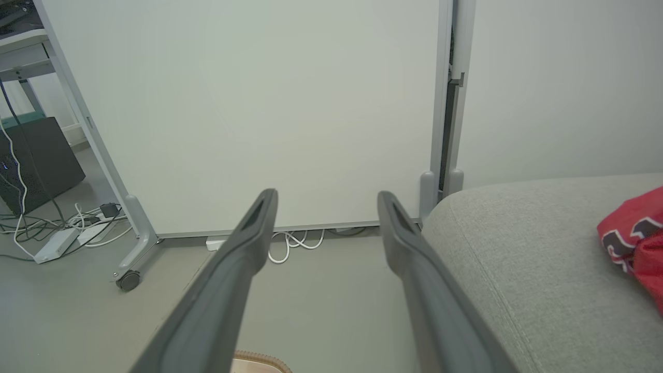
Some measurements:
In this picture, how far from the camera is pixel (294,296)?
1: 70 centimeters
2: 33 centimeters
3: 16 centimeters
1
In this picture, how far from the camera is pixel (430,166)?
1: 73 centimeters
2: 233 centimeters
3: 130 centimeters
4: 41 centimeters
1
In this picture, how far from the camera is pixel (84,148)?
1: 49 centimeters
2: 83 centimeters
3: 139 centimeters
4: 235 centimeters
4
